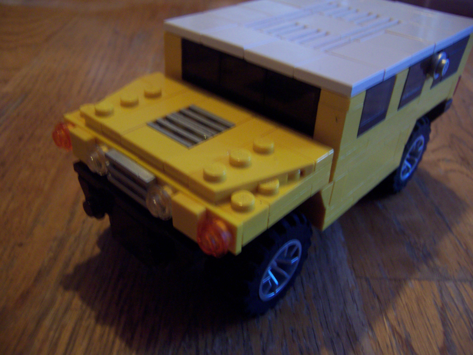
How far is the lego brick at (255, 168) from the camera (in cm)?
9.9
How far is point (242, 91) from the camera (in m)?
0.123
